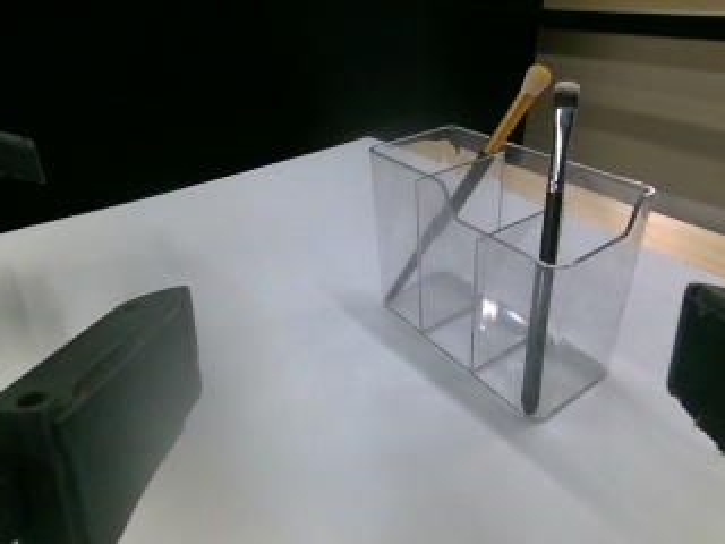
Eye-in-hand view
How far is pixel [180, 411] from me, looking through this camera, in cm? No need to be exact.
about 8 centimeters
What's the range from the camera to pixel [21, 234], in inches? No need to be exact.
about 18 inches
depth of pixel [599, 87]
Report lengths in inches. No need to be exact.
about 54 inches
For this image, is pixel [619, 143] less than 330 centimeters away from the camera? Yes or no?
yes
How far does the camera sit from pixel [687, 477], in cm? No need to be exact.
about 19 centimeters
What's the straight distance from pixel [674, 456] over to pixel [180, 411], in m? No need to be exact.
about 0.21 meters
